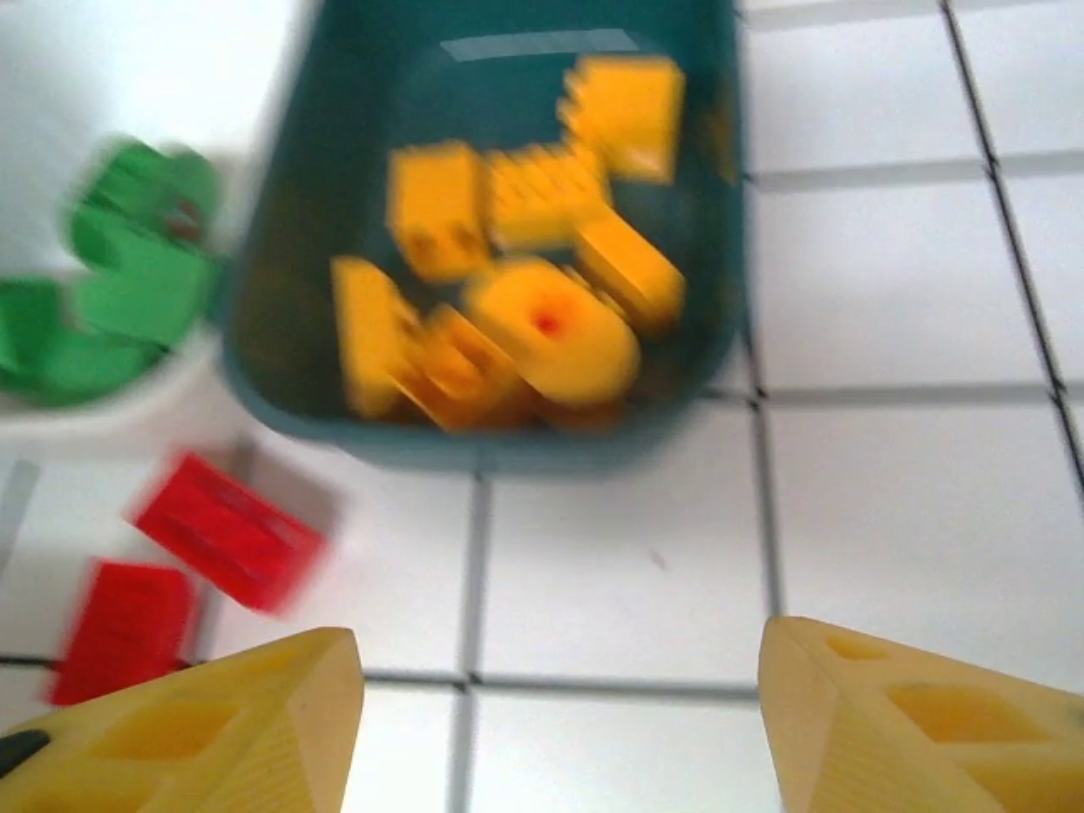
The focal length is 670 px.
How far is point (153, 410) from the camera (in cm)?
21.6
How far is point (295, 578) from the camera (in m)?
0.232
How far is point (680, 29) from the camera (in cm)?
28.3
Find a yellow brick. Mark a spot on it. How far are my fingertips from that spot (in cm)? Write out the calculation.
Where the fingertips would meet: at (556, 660), depth ≈ 9.3 cm
Yellow brick: at (434, 185), depth ≈ 25.7 cm
Ahead = object depth - fingertip depth = 25.7 - 9.3 = 16.4 cm
Right of the fingertips ≈ -4.3 cm
Down from the fingertips ≈ -12.2 cm
Distance = √(ahead² + right² + down²) = √(16.4² + (-4.3)² + (-12.2)²) = 20.9 cm
